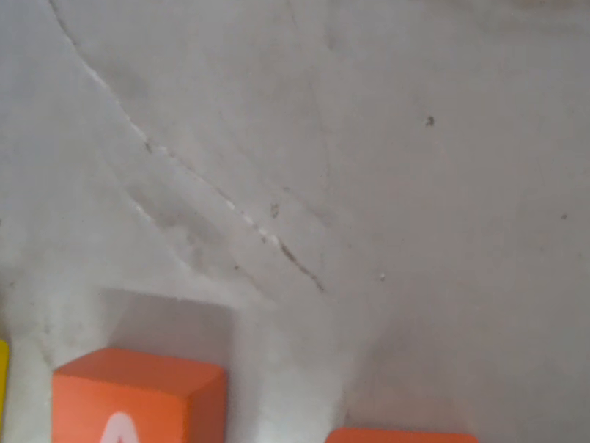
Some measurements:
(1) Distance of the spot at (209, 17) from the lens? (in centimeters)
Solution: Approximately 10.6 cm
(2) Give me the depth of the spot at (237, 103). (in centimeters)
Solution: Approximately 10.5 cm
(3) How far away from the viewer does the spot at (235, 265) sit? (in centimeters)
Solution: Approximately 10.8 cm
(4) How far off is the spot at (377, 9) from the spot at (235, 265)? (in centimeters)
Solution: Approximately 5.6 cm
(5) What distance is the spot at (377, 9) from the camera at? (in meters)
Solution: Approximately 0.093 m
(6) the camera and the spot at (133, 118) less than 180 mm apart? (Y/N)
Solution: Y
